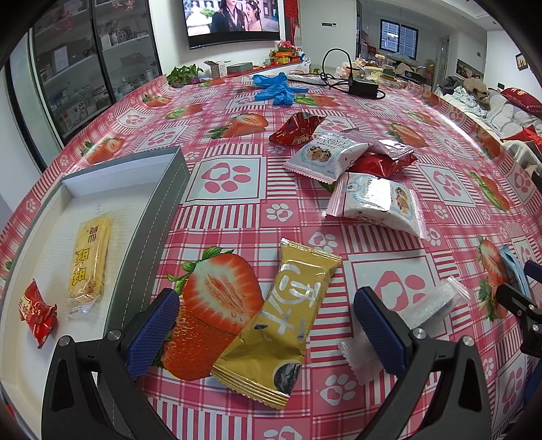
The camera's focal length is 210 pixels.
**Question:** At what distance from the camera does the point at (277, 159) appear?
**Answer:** 0.202 meters

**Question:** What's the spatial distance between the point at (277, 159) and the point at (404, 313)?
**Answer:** 0.176 meters

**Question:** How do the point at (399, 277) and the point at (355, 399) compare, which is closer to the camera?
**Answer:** the point at (355, 399)

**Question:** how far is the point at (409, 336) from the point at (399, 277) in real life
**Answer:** 0.065 meters

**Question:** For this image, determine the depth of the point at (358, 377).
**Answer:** 0.083 meters

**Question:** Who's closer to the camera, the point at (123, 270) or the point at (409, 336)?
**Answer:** the point at (409, 336)

